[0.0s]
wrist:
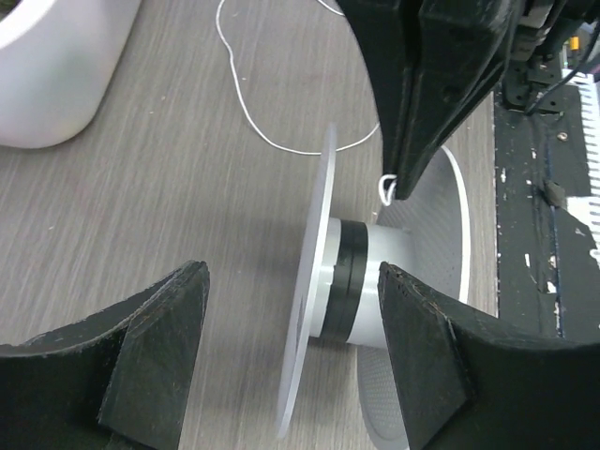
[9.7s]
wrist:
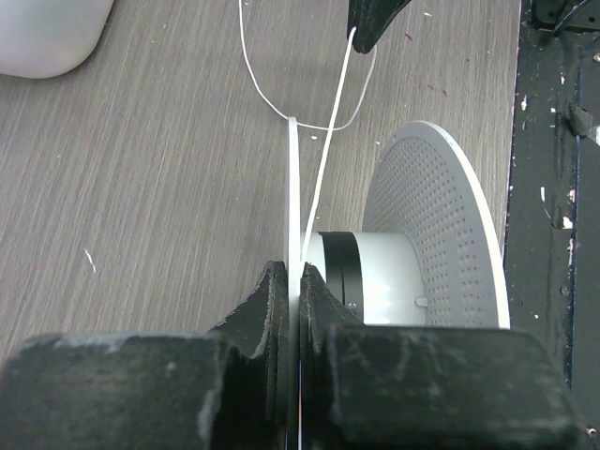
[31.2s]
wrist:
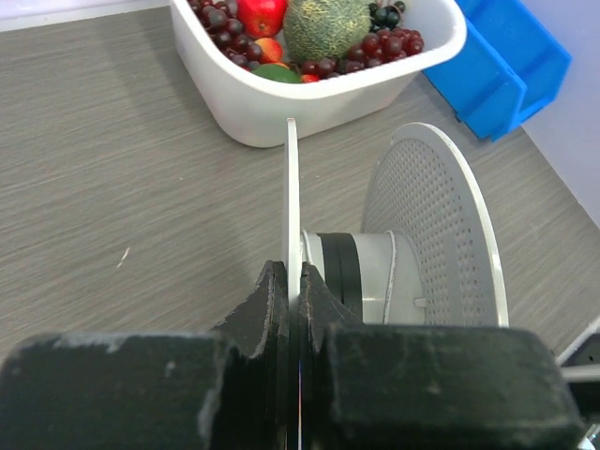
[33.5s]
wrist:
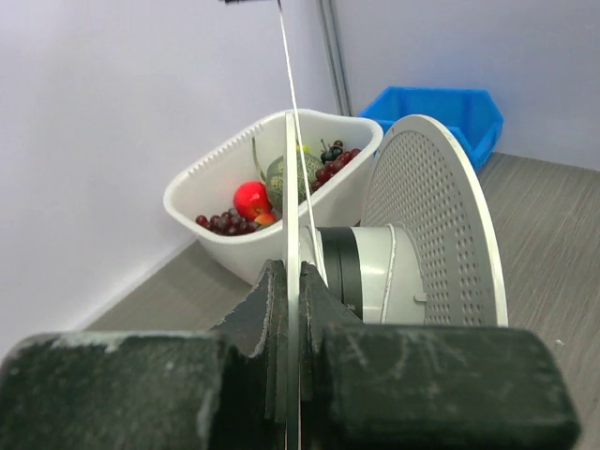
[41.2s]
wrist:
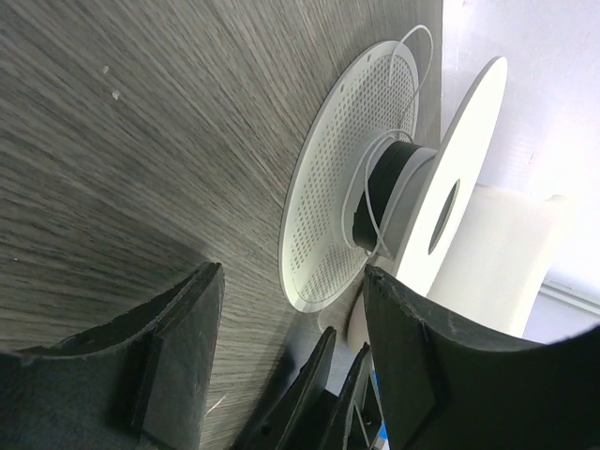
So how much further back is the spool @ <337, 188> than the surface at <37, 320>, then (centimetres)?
14.2
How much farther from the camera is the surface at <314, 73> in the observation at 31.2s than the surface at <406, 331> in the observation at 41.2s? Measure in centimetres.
37.2
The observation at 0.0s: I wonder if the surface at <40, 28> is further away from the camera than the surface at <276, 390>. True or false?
False.
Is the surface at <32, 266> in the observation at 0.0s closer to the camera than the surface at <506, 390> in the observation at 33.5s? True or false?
False.
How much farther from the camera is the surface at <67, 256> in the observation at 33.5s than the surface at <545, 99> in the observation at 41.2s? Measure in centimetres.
25.1
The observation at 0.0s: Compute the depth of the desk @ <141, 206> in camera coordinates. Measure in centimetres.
36.0
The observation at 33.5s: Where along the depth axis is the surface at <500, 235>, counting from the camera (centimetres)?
56.4
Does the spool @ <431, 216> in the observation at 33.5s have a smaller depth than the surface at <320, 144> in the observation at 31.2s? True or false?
True.
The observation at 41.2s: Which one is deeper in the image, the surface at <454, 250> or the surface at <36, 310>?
surface at <454, 250>
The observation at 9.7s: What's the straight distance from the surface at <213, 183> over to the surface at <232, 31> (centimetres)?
17.0
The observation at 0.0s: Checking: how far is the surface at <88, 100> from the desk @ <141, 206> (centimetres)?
11.6
